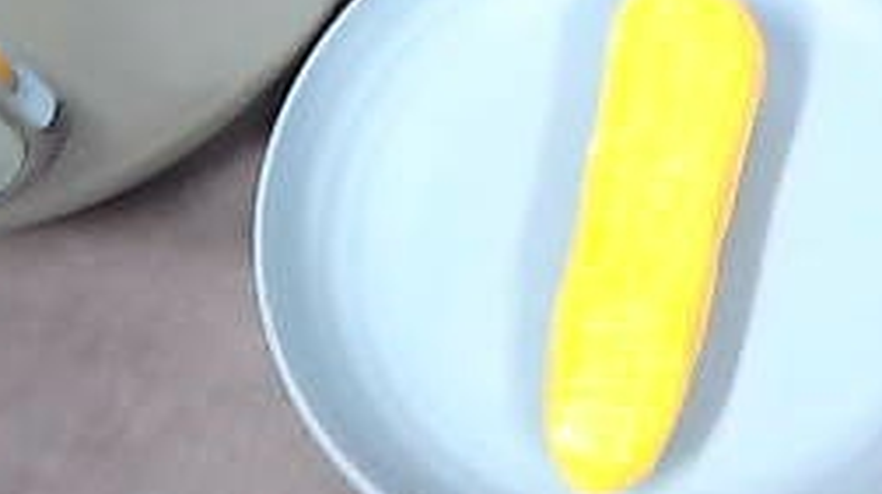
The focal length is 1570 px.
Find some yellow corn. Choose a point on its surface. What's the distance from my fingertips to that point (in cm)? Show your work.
Where the fingertips would meet: pixel (485, 369), depth ≈ 13.4 cm
Yellow corn: pixel (680, 85), depth ≈ 38.3 cm
Forward = object depth - fingertip depth = 38.3 - 13.4 = 24.9 cm
Right of the fingertips ≈ 4.7 cm
Down from the fingertips ≈ -2.1 cm
Total distance = √(forward² + right² + down²) = √(24.9² + 4.7² + (-2.1)²) = 25.4 cm
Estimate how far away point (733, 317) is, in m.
0.389
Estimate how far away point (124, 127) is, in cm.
40.1
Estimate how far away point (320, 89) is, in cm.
42.6
